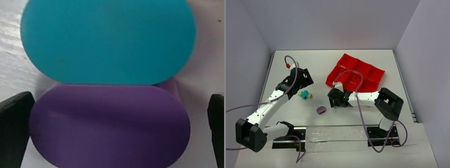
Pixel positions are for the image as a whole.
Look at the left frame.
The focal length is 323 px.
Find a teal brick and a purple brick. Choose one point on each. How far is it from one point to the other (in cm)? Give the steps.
Teal brick: pixel (106, 31), depth ≈ 11.6 cm
Purple brick: pixel (108, 128), depth ≈ 12.5 cm
Gap in the image plane ≈ 3.7 cm
Depth gap = 12.5 - 11.6 = 0.9 cm
Straight-line distance = √(gap in the image plane² + depth gap²) = √(3.7² + 0.9²) = 3.8 cm
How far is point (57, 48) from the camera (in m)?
0.118
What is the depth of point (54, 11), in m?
0.114
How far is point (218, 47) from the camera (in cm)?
14.7
